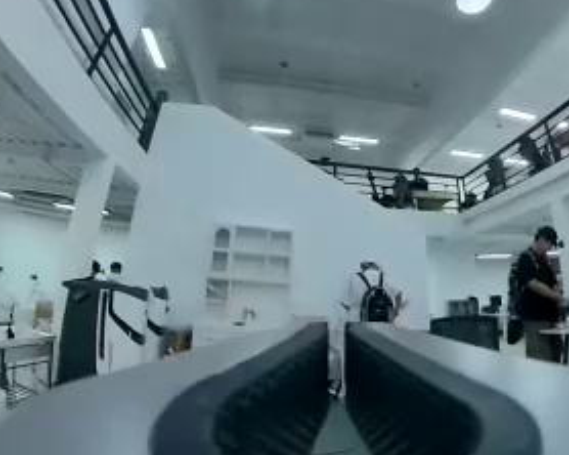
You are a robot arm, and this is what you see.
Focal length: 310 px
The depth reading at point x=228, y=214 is 3.9 m.
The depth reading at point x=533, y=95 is 5.3 m.
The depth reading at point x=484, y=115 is 6.3 m.
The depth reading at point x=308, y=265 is 3.9 m.
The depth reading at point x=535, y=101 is 5.4 m.
